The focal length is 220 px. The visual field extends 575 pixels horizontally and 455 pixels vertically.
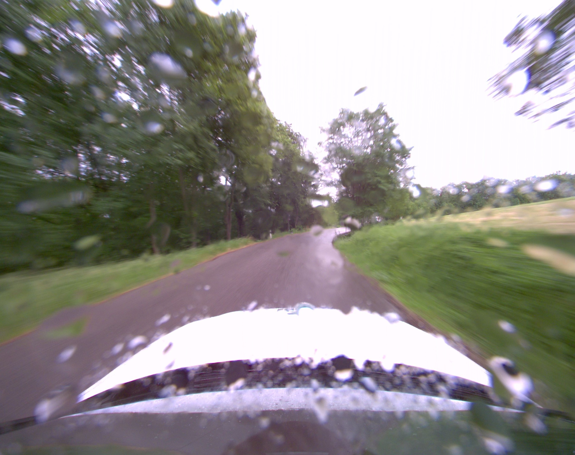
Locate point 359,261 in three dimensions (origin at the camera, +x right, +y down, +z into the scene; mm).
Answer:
(2788, 1428, 8841)

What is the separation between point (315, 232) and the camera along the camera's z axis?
3478 centimetres

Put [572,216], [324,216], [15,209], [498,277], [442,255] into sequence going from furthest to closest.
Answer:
1. [324,216]
2. [572,216]
3. [15,209]
4. [442,255]
5. [498,277]

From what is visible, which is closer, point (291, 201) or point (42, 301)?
point (42, 301)

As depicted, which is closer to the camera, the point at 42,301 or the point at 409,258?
the point at 42,301

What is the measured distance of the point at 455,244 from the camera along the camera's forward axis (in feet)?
18.0

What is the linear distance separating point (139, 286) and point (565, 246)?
9444mm

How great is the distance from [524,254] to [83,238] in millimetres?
22720

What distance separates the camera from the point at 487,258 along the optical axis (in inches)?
178

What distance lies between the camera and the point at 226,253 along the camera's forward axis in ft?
39.1

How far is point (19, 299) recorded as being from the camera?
11.4ft

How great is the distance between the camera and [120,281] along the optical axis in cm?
569

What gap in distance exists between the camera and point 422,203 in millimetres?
78670

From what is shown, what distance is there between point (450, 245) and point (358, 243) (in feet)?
23.0

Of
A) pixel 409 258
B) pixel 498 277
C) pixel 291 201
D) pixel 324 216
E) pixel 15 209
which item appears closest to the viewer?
pixel 498 277

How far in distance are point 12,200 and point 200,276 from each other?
8931 mm

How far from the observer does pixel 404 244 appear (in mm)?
7302

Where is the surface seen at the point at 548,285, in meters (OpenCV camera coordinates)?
(3.91, 0.89, 3.28)

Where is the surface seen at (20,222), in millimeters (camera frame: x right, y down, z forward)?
(-8816, -120, 6990)

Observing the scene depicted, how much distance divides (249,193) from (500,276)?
27126 millimetres

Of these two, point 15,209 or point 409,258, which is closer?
point 409,258

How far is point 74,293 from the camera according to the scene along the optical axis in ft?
15.0

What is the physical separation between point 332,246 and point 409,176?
9.97m
